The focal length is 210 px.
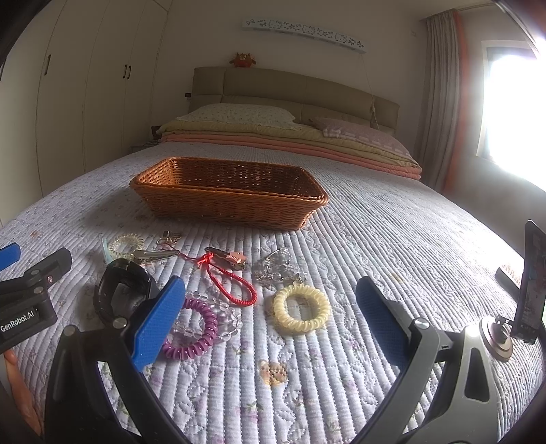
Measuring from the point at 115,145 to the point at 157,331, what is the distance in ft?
6.045

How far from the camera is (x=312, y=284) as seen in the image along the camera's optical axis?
0.220m

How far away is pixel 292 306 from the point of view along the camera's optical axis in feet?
0.625

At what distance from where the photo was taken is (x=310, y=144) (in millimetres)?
1145

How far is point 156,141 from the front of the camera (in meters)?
1.590

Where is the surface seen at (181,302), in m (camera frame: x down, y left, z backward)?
(0.043, 0.049, -0.099)

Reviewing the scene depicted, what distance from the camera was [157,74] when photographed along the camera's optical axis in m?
1.468

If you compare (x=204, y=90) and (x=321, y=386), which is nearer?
(x=321, y=386)

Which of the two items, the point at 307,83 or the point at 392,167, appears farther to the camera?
the point at 307,83

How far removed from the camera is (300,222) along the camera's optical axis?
1.006ft

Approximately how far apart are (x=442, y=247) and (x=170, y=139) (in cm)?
133.1

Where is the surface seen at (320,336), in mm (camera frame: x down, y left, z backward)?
(100, -42, -162)

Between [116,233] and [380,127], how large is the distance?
2.046 meters

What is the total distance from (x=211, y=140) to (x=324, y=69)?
1.318 metres

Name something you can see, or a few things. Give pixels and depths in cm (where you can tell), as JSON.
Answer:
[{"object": "round stand", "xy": [497, 340]}, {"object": "purple coil tie", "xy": [191, 333]}, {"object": "yellow coil tie", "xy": [302, 309]}, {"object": "brown wicker basket", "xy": [228, 194], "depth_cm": 24.9}, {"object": "bright window", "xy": [512, 112]}, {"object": "red cord", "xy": [232, 283]}]

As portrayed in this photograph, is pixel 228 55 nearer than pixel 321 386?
No

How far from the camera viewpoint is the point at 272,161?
32.79 inches

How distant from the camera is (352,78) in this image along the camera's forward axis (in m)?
1.543
